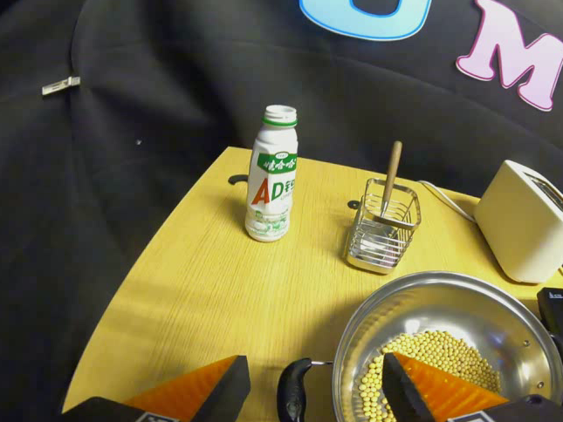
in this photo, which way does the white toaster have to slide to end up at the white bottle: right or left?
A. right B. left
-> B. left
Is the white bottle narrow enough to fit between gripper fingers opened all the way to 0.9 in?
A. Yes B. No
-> B. No
